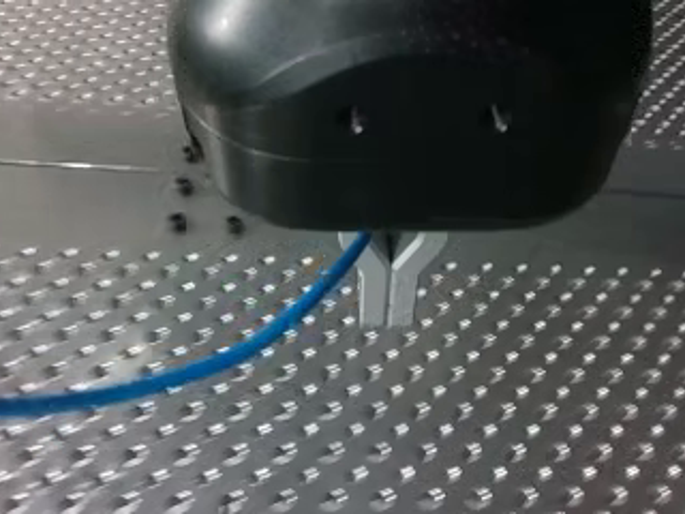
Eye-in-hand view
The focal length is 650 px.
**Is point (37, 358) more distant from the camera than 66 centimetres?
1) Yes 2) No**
2

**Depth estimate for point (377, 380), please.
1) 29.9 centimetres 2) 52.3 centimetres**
1

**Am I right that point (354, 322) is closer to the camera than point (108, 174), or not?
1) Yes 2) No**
1

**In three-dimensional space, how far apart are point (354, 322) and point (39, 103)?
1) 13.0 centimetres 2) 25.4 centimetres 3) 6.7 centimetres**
2

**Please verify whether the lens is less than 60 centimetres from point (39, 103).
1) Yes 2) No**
1

